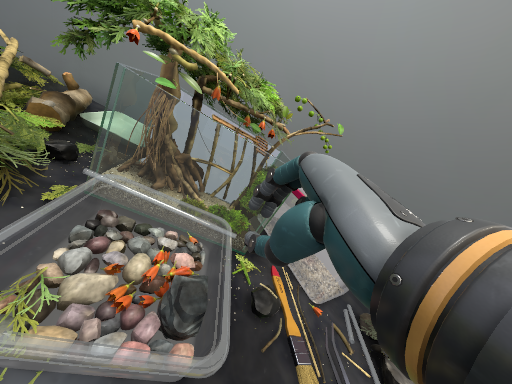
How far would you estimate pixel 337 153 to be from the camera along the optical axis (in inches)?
26.50

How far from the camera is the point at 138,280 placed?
191 millimetres

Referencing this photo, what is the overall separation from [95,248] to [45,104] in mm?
301

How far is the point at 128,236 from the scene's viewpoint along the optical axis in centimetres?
22.7

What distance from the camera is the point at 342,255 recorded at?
7.6 centimetres

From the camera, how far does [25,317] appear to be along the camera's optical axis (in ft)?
0.415

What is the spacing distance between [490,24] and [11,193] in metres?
1.140

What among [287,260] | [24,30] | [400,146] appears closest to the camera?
[287,260]

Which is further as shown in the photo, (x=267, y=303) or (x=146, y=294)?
(x=267, y=303)

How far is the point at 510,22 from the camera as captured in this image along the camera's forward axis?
53.5cm

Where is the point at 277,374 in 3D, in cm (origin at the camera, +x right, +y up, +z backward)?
(2.4, -20.8, -20.6)

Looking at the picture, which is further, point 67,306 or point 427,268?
point 67,306

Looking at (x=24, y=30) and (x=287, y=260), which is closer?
(x=287, y=260)

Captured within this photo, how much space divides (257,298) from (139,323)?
0.475ft

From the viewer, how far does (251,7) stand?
1.561 ft

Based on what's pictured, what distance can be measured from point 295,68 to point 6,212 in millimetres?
652

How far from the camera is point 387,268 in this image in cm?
6.1

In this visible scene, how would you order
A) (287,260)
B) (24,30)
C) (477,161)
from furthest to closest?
(477,161) > (24,30) > (287,260)

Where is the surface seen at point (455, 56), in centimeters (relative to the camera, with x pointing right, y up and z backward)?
(62.1, 42.2, -56.3)

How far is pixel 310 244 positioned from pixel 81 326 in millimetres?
189

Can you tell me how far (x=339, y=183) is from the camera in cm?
9.5

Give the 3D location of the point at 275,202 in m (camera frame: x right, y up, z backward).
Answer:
(0.022, -0.012, -0.202)

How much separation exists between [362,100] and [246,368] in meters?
0.733
